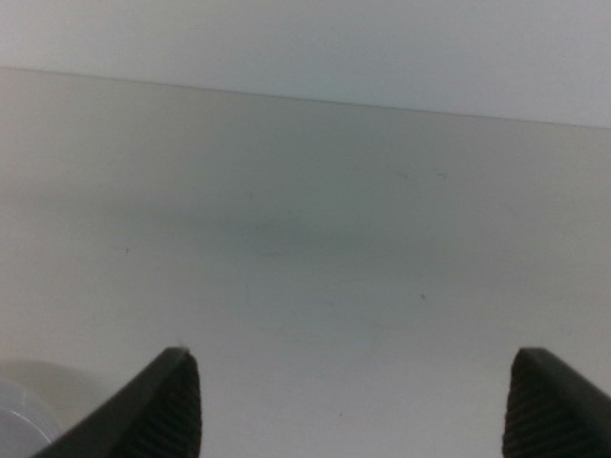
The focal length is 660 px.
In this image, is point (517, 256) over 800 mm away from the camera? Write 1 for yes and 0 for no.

0

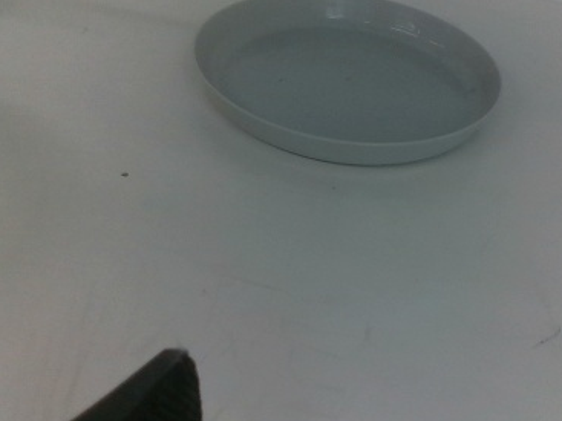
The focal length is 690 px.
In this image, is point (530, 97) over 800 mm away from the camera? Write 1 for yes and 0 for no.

0

